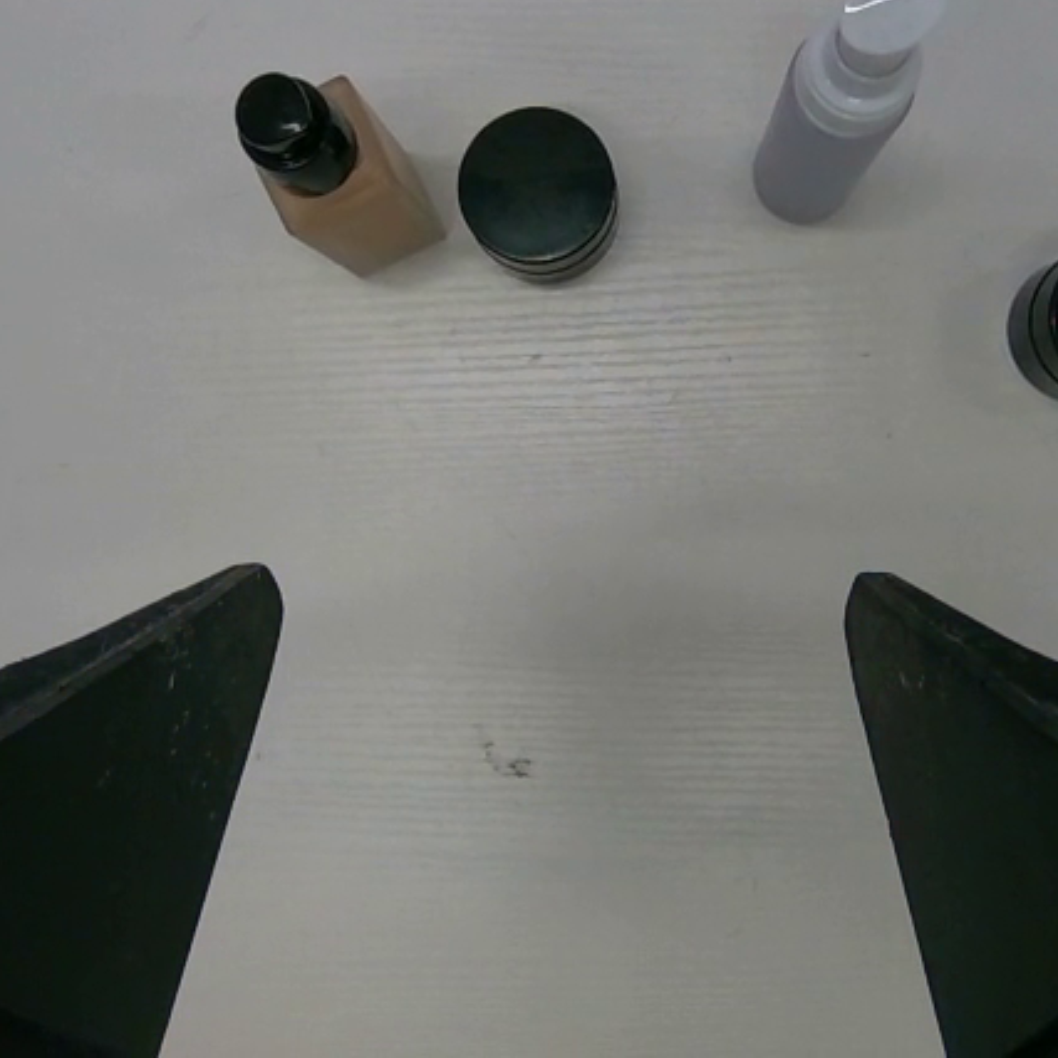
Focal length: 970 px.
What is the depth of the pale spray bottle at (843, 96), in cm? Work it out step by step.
Actual span ≈ 2.9 cm
Endpoints: (785, 74), (903, 120)
Span in pixels = √((903 - 785)² + (120 - 74)²) = 127 px
Distance = focal length × actual span / span in pixels = 970 × 2.9 / 127 = 22.1 cm
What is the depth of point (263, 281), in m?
0.306
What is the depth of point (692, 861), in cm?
30.4
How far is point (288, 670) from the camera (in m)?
0.309
